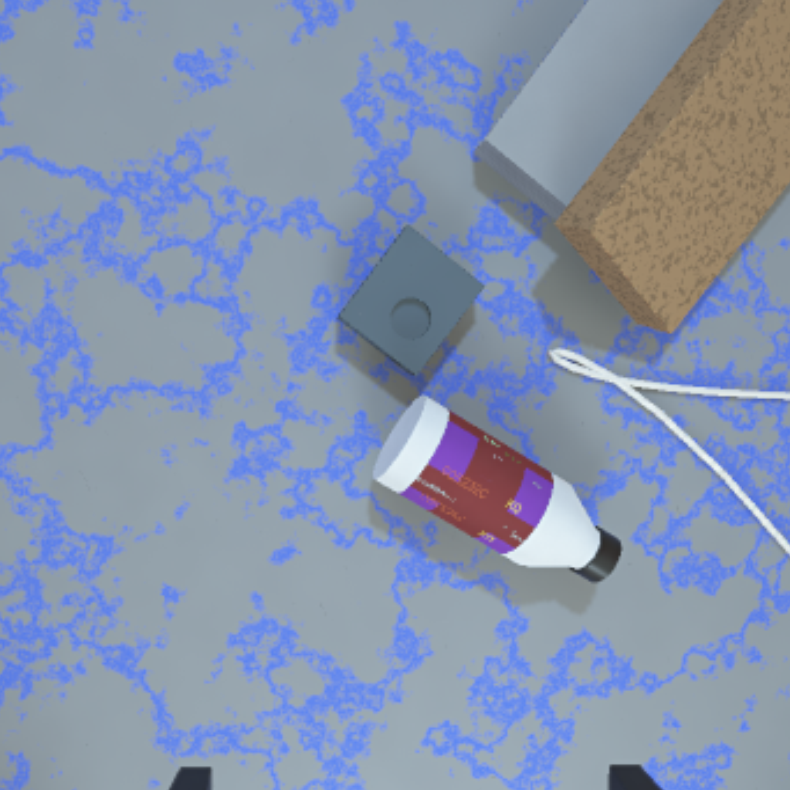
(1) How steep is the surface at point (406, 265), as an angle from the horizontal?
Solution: 0 deg.
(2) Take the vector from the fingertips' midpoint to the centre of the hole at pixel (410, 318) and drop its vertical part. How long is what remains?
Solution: 4.9 inches.
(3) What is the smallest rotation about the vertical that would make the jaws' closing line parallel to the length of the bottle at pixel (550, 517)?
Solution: 31 deg.
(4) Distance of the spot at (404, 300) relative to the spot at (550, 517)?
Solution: 5.6 inches.
